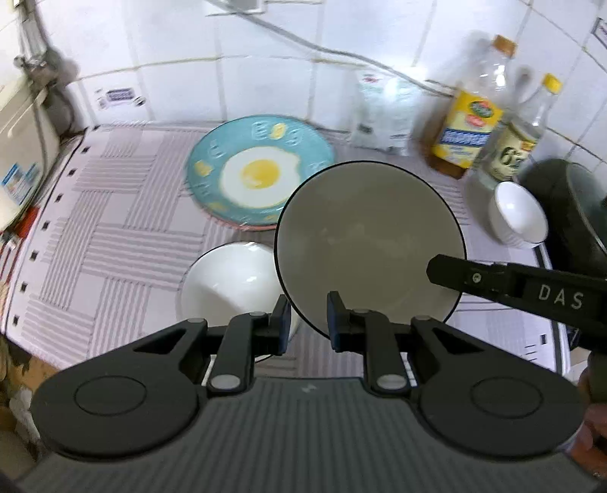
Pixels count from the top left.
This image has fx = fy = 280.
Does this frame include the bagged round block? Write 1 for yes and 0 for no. 0
camera to the spot at pixel <297, 150> distance pls It's roughly 0.407 m from the lens.
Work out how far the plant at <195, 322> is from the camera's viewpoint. I'd need a view that shows the plant, and this one doesn't.
Estimate how far from the lens the spot at pixel <147, 32> is. About 0.299 m.
Where in the image do you see a small white bowl, and how far from the camera (in m)? <518, 214>, 0.405 m
